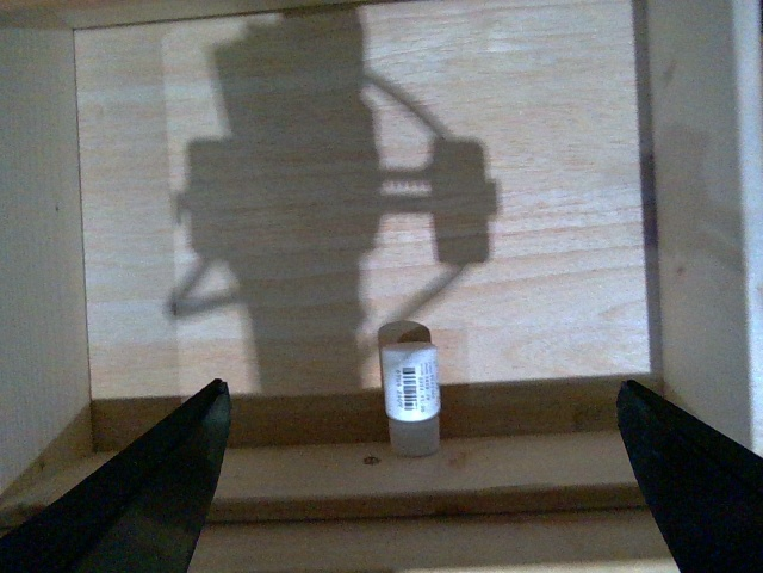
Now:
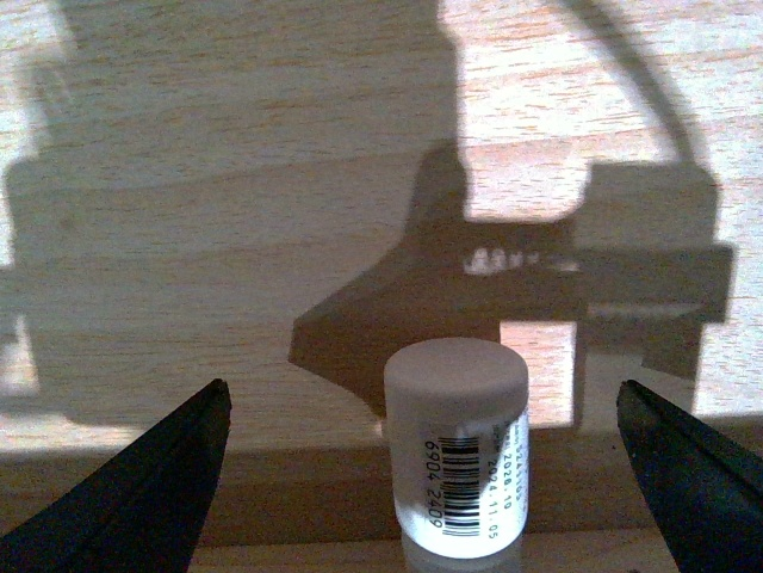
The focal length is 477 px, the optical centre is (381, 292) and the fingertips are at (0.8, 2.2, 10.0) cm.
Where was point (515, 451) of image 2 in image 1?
[430, 376]
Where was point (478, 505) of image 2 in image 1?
[416, 396]
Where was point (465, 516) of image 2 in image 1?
[411, 400]
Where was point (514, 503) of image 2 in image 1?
[431, 398]
